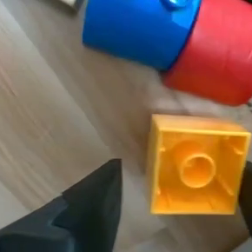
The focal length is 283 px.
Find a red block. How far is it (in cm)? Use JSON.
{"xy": [228, 48], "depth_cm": 9.0}
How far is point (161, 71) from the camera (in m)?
0.103
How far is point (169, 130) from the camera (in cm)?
9.1
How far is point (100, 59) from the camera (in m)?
0.104
